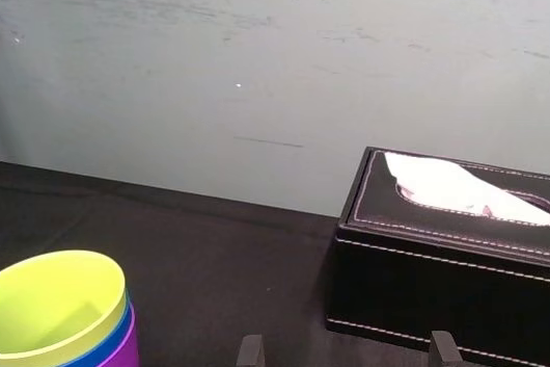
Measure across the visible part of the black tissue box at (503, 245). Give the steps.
Actual size ≈ 15.1 cm
Edges: (480, 362), (518, 170)
Size in the image = √((518 - 480)² + (362 - 170)²) = 196 px
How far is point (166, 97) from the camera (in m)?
0.684
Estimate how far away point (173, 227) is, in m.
0.396
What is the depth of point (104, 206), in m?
0.419
